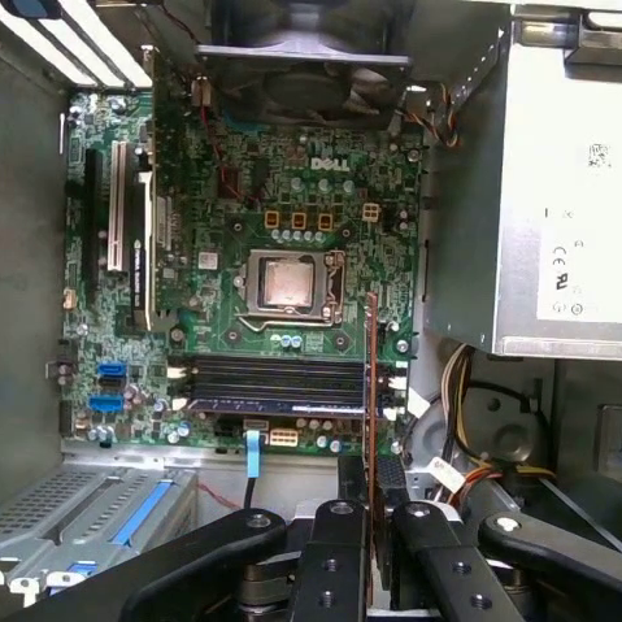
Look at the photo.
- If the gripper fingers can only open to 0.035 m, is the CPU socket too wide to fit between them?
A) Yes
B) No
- A) Yes
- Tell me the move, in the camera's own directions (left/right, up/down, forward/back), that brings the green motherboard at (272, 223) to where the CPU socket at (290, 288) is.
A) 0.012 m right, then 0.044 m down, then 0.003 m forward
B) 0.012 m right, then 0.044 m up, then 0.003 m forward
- A) 0.012 m right, then 0.044 m down, then 0.003 m forward
